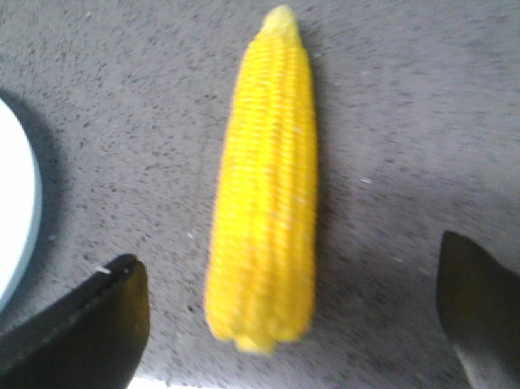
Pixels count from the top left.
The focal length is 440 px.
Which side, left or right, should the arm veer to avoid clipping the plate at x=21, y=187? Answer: right
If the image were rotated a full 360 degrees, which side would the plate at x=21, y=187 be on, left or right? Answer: left
